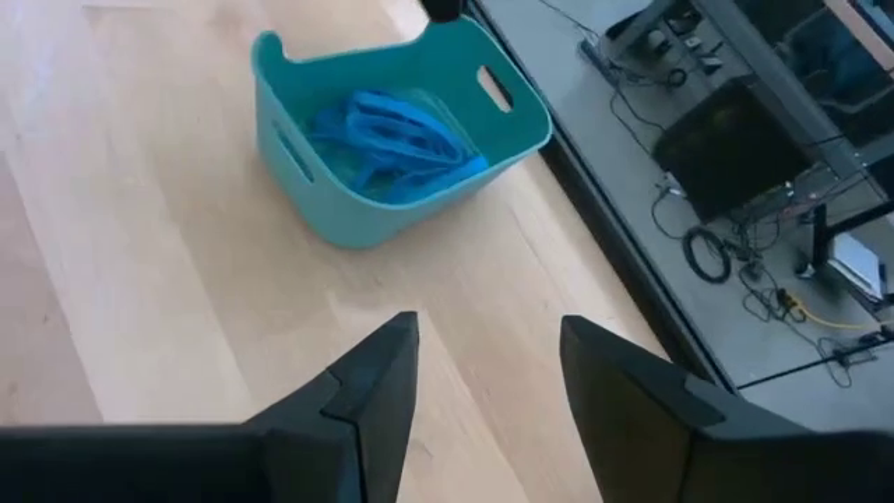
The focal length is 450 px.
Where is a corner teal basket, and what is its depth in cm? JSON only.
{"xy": [423, 70], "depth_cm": 29.7}
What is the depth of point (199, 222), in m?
0.20
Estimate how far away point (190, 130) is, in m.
0.22
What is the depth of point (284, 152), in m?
0.20
